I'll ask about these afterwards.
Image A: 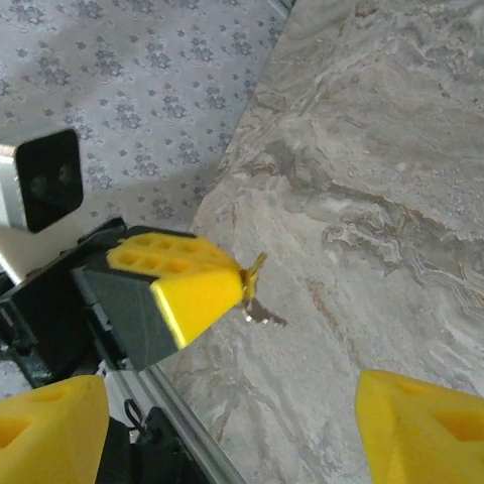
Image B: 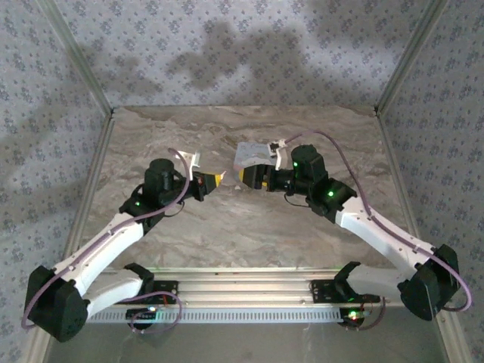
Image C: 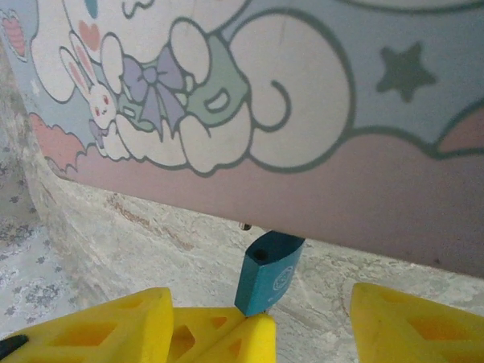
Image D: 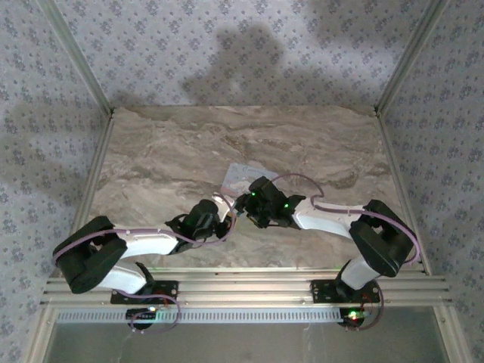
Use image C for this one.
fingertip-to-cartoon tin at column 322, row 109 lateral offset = Right by 0.3 inches.
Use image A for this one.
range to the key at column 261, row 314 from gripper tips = 15.4 inches.
